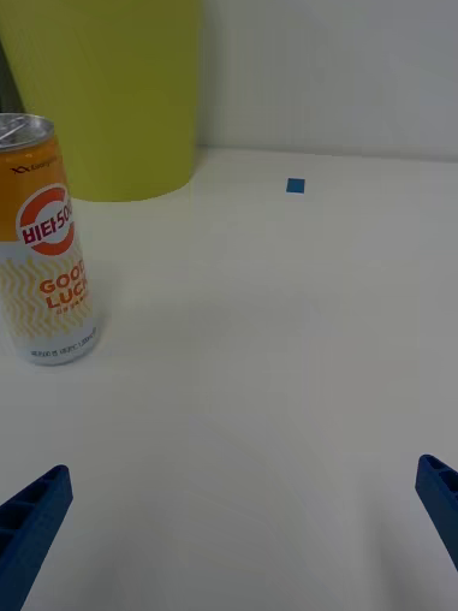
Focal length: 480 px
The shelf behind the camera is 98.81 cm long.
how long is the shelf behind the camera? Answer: The shelf is 98.81 cm long.
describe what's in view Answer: A slim orange and white can stands by a yellow-green container on a white surface, with a small blue square further back and dark blue gripper fingers at the bottom edges.
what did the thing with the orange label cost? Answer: can't tell from a photo
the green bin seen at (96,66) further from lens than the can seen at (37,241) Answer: Yes.
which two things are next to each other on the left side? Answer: the can and the yellow-green container
